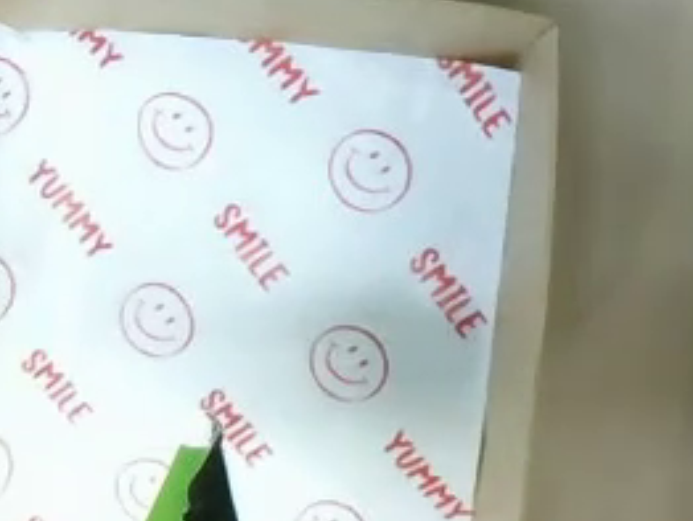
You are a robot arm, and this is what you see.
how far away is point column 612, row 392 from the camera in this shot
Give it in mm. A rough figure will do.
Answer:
From the lens, point column 612, row 392 is about 204 mm away.
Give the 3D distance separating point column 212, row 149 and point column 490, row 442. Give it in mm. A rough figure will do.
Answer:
The real-world distance between point column 212, row 149 and point column 490, row 442 is approximately 90 mm.
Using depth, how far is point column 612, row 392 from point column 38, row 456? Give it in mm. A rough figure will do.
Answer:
The actual distance between point column 612, row 392 and point column 38, row 456 is close to 140 mm.
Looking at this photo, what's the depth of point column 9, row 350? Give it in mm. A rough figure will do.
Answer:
The distance from the camera to point column 9, row 350 is 225 mm.
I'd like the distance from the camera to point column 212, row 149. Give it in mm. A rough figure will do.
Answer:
Along the camera's viewing axis, point column 212, row 149 is 209 mm out.
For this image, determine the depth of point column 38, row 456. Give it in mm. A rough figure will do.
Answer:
The distance from the camera to point column 38, row 456 is 231 mm.
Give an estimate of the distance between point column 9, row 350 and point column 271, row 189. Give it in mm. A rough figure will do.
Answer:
The 3D distance between point column 9, row 350 and point column 271, row 189 comes to 78 mm.
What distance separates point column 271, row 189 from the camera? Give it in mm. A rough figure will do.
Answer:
The distance from the camera to point column 271, row 189 is 209 mm.
